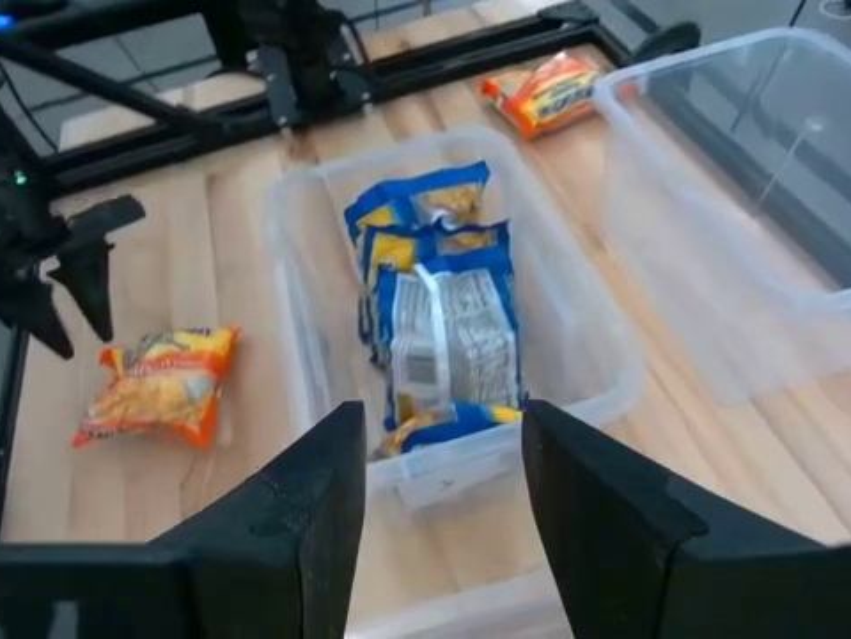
fingertips → the orange Maruchan packet at (x=158, y=398): 40.3cm
the crinkly blue-yellow plastic noodle packet at (x=445, y=304) axial distance ahead of gripper: 28.5cm
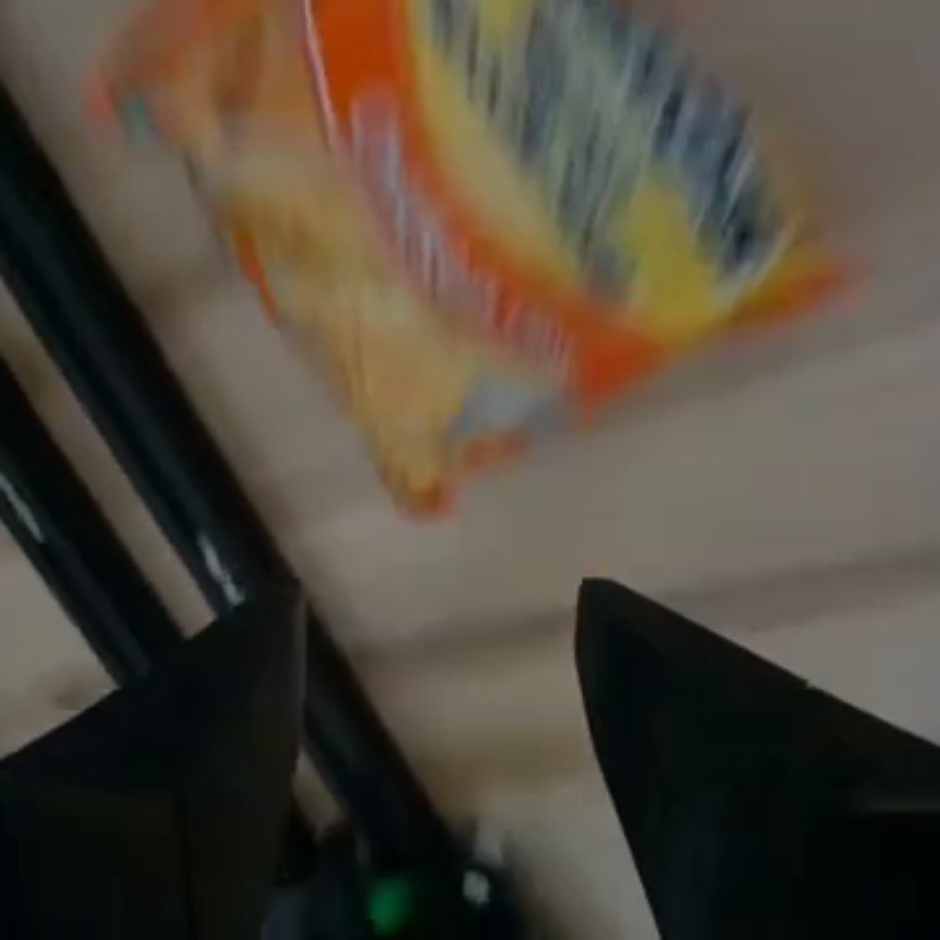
fingertips → the orange-yellow Maruchan packet: 8.3cm
